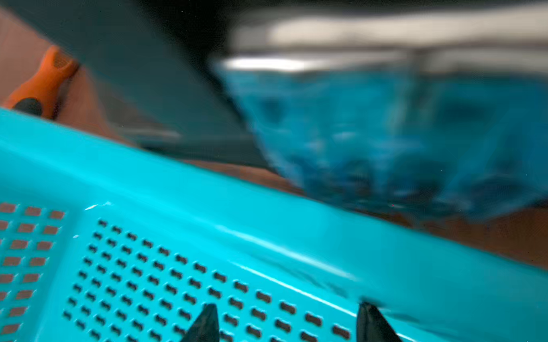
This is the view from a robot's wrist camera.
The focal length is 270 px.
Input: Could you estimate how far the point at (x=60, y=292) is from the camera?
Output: Approximately 8.0 inches.
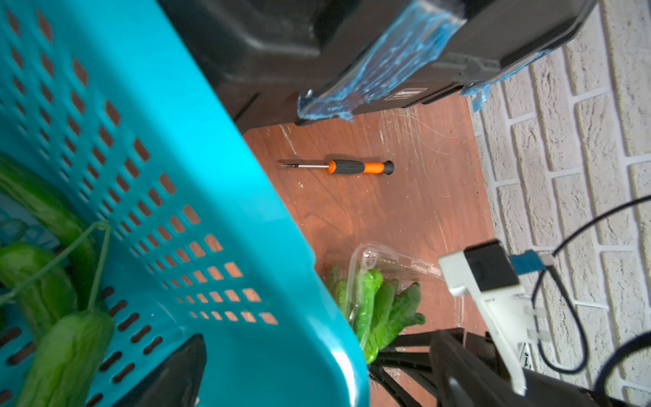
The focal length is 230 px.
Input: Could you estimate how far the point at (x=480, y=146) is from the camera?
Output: Approximately 20.8 inches.
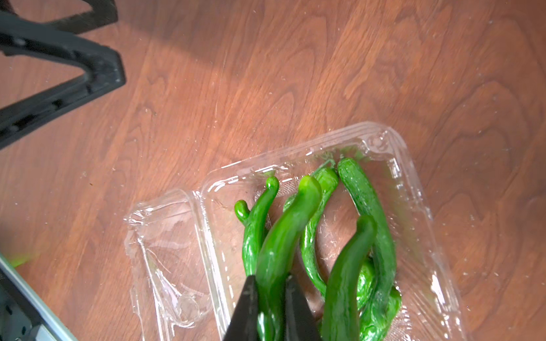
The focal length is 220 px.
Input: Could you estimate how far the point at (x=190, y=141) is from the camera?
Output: Approximately 8.4 inches.
